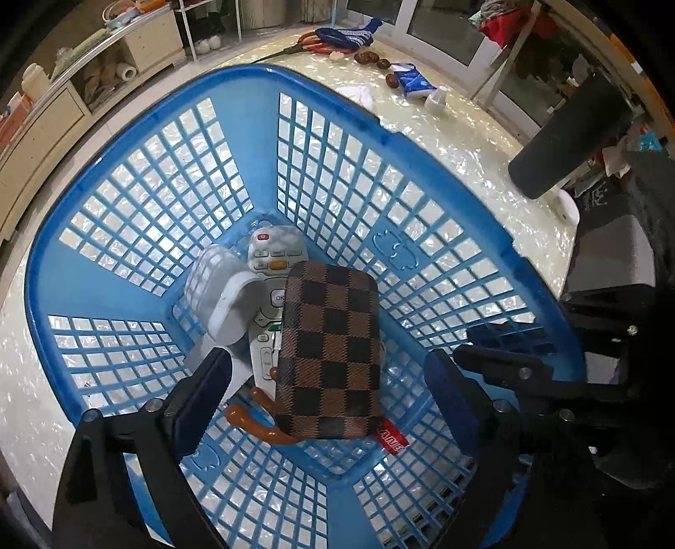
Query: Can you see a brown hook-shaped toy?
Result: yep
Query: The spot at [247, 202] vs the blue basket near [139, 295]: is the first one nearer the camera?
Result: nope
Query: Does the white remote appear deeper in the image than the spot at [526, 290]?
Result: yep
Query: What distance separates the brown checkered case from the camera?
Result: 14.2 centimetres
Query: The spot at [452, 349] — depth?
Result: 16.7 centimetres
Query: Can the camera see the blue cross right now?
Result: nope
